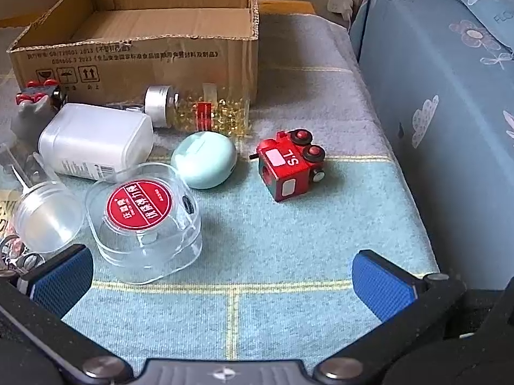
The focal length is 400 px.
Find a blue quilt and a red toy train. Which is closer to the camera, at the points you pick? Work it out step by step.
Blue quilt: at (486, 129), depth: about 56.7 cm
Red toy train: at (290, 160), depth: about 31.3 cm
Compare the depths: 31.3 < 56.7
Closer to the camera: red toy train
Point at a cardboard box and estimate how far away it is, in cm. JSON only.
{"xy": [212, 12], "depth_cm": 56.1}
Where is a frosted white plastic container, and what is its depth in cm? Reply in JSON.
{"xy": [89, 141], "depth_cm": 31.4}
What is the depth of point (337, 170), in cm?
34.5
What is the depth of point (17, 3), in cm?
78.3
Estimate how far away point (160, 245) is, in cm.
25.1
